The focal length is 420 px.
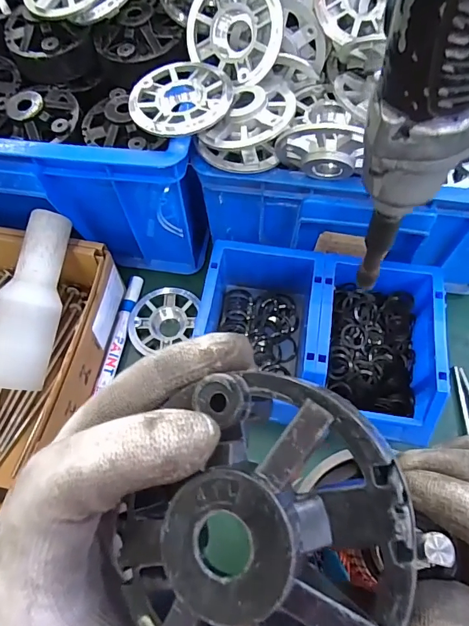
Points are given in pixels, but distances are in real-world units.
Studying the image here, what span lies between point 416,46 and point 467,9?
0.67 inches

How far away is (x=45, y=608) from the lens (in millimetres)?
104

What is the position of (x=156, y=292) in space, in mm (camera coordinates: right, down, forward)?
(-84, -22, 451)

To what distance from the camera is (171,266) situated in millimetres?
469

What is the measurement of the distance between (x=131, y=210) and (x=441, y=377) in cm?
31.7

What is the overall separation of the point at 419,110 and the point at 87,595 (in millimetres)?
184

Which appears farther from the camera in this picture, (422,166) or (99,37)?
(99,37)

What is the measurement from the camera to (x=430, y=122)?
0.15 meters

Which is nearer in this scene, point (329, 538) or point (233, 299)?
point (329, 538)

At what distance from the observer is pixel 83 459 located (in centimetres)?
9.5

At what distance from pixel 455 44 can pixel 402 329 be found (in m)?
0.31

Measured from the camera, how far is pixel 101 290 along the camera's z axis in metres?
0.38

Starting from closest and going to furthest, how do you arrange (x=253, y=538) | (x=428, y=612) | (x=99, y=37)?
(x=253, y=538) < (x=428, y=612) < (x=99, y=37)

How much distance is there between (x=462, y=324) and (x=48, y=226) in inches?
16.18

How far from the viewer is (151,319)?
1.438ft

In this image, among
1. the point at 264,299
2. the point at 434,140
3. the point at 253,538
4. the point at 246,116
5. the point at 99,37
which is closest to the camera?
the point at 253,538

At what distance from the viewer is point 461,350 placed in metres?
0.43

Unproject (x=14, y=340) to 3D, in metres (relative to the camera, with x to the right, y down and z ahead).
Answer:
(-0.175, 0.022, 0.336)

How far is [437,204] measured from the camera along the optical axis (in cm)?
33.3

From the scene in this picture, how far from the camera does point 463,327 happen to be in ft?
1.43

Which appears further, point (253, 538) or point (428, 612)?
point (428, 612)

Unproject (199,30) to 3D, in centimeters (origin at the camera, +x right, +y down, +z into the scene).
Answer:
(-2.9, -23.5, 35.0)

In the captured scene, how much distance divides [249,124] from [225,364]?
256 mm
